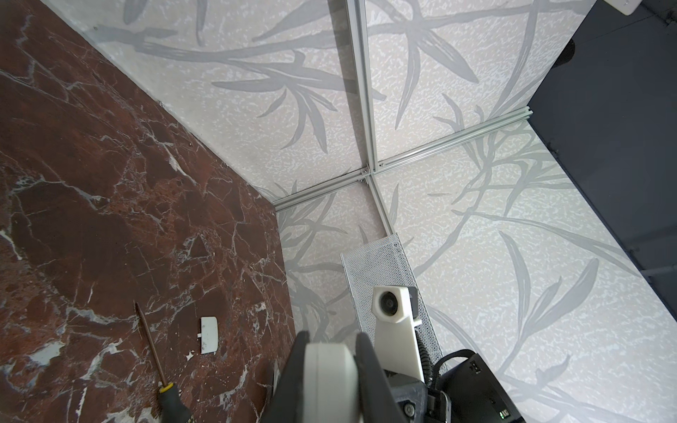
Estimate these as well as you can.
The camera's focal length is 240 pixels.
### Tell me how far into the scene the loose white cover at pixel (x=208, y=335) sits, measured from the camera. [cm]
Looks like 36.9 centimetres.

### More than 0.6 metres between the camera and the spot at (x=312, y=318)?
Yes.

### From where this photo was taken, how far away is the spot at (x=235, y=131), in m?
About 0.578 metres from the camera.

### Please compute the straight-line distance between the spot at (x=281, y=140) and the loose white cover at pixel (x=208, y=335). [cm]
Estimated: 46.0 centimetres.

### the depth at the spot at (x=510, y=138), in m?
Depth: 0.823 metres.

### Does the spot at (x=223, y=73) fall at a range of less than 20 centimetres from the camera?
No.

